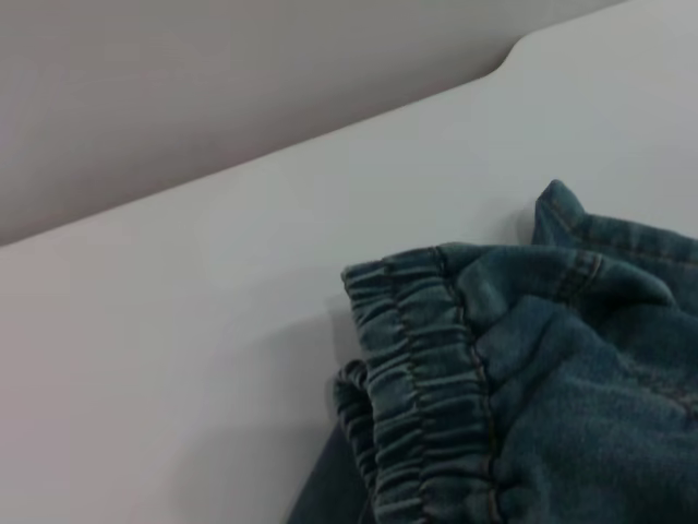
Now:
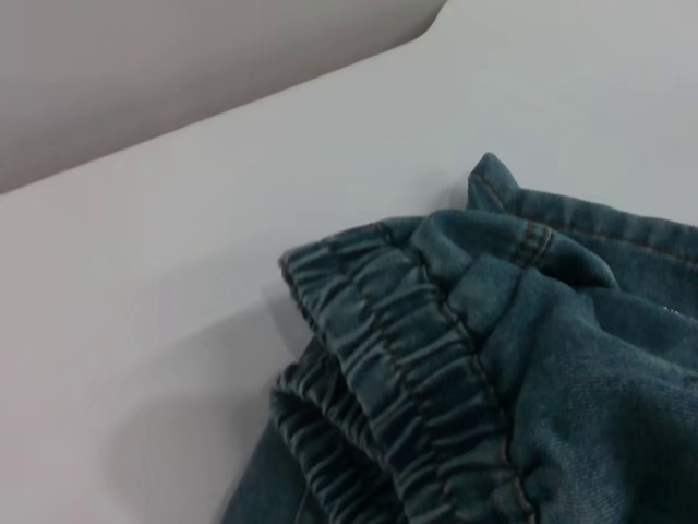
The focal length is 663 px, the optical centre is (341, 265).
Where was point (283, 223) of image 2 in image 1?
[356, 240]
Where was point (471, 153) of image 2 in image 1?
[543, 177]
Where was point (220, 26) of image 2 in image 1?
[307, 59]
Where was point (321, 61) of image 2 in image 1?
[398, 92]
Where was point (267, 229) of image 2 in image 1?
[341, 245]
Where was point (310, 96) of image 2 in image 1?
[386, 124]
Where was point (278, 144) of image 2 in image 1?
[355, 167]
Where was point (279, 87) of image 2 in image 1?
[358, 116]
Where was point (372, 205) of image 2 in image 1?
[441, 226]
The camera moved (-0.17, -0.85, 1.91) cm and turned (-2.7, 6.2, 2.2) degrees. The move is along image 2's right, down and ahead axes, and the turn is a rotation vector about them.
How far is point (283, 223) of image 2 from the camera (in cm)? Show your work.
Same point in image 1: (356, 240)
Lens distortion: small
Corrected for the turn = (356, 240) rotated by (2.7, -6.2, -2.2) degrees = (282, 209)
Parallax in y = 209 - 223 = -14 px
Pixels from centre = 209 - 265 = -56 px
Depth = (focal length * move down - pixels from centre * move ahead) / parallax = (663 * (-0.85) - (-56) * 1.91) / (-14) = (-563.55 - (-106.96)) / (-14) = -456.59 / (-14) = 32.6 cm
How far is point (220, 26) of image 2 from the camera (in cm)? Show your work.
Same point in image 1: (307, 59)
Lens distortion: small
Corrected for the turn = (307, 59) rotated by (2.7, -6.2, -2.2) degrees = (224, 24)
Parallax in x = 224 - 220 = 4 px, too small to triangulate
Depth by eye: about 35.3 cm
